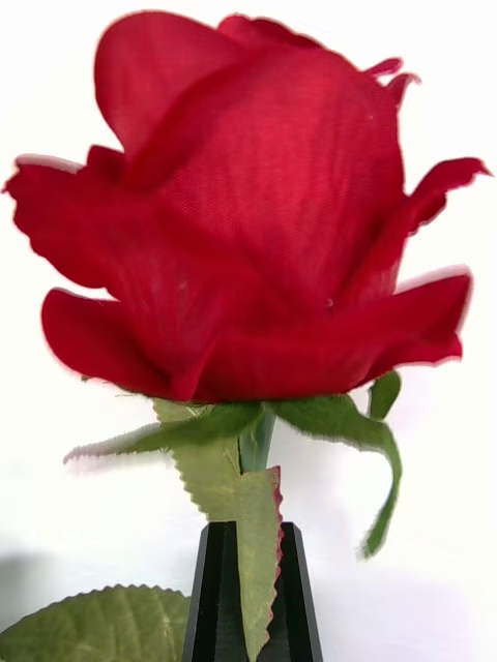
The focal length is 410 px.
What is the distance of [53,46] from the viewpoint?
0.138 m

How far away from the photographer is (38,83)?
139 millimetres

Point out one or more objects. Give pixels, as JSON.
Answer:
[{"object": "red rose", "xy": [250, 216]}]

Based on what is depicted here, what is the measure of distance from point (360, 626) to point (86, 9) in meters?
0.228

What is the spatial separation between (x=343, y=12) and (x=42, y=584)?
22.1 centimetres

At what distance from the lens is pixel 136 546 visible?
0.467 ft

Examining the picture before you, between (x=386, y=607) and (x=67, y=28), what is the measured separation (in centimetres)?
22.4

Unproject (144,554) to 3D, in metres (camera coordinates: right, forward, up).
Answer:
(-0.035, 0.142, -0.078)

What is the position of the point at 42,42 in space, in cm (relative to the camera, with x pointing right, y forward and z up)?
(-6.9, 13.8, 9.9)

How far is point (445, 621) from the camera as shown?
5.24 inches

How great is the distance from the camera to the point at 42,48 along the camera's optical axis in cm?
13.8

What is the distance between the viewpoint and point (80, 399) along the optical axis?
0.142 metres

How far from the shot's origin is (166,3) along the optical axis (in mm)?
134

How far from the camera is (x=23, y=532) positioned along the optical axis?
0.146 m
